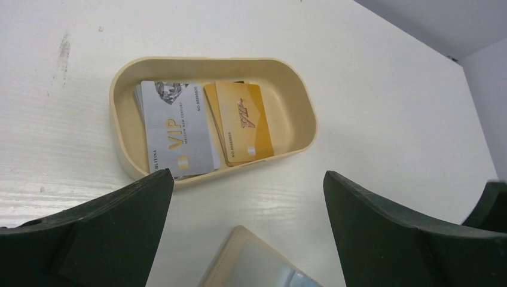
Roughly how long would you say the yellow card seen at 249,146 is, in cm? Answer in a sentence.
The overall length of the yellow card seen at 249,146 works out to 8.3 cm.
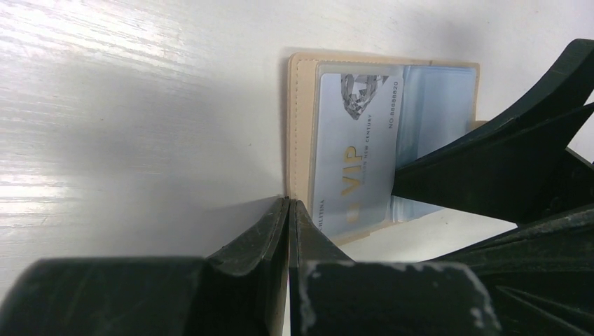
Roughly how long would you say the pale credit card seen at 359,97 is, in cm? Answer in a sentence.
The overall length of the pale credit card seen at 359,97 works out to 8.9 cm.
